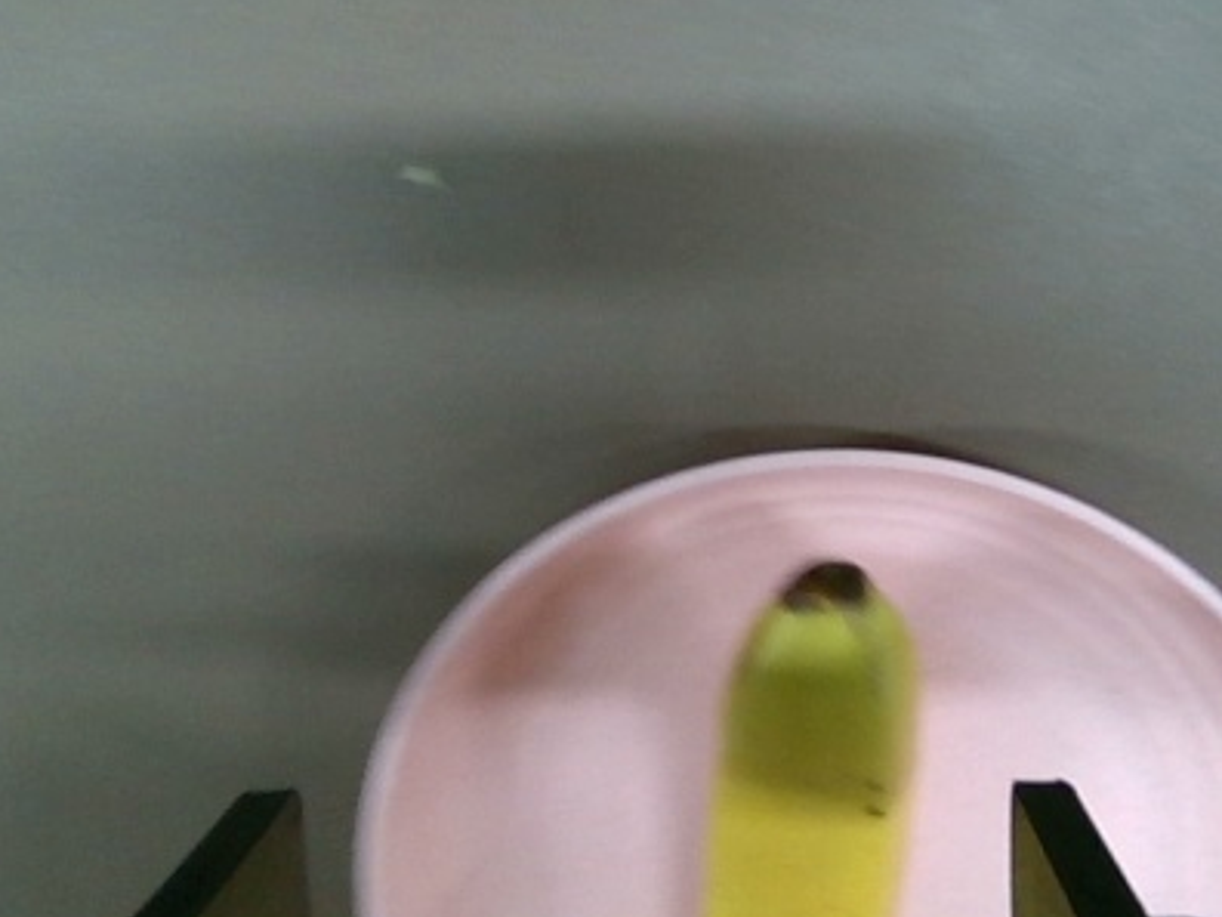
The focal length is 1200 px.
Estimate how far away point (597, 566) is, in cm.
24.1
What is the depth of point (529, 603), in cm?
24.4
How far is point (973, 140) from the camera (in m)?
0.234
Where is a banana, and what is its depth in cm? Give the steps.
Pixel: (803, 872)
Edge pixels: (709, 831), (903, 848)
Size in pixels = √((903 − 709)² + (848 − 831)²) = 195 px
Real size ≈ 4.1 cm
Depth = focal length × real size / size in pixels = 1200 × 4.1 / 195 = 25.2 cm
